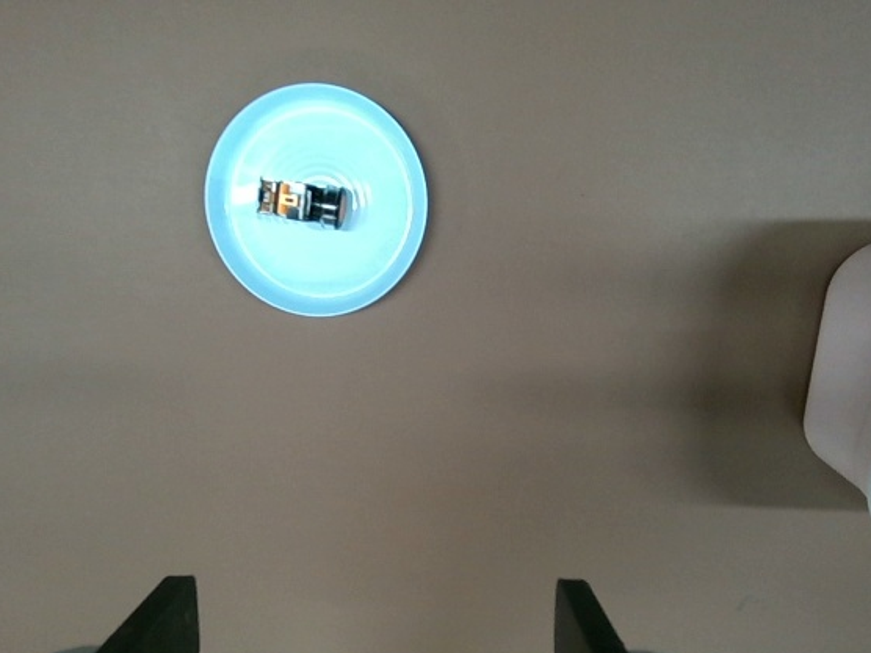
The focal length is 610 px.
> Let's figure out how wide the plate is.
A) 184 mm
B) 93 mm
A) 184 mm
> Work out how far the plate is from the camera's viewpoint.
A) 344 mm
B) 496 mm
B) 496 mm
